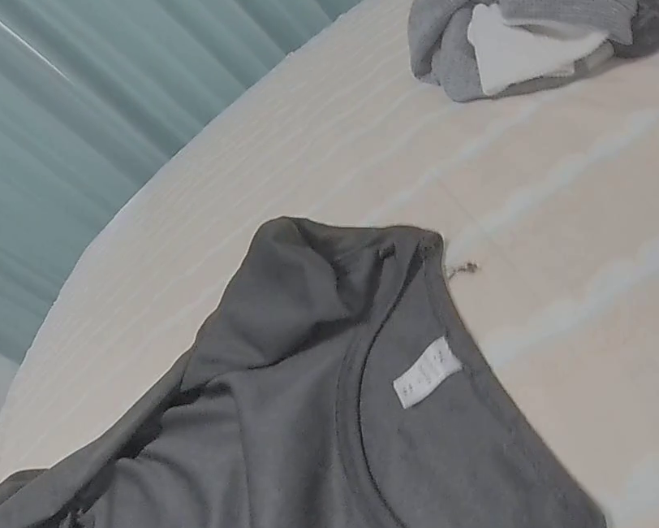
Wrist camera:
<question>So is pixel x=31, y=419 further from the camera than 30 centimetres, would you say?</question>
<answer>Yes.</answer>
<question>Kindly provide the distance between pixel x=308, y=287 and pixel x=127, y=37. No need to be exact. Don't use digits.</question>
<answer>One hundred fifty-one centimetres.</answer>
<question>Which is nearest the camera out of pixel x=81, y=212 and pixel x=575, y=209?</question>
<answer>Pixel x=575, y=209.</answer>
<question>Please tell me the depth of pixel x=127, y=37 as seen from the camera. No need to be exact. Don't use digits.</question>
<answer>One hundred thirty-three centimetres.</answer>
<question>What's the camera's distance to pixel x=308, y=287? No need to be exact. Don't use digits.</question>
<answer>Twenty-three centimetres.</answer>
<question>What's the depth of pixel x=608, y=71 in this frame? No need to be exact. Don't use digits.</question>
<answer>Twenty-six centimetres.</answer>
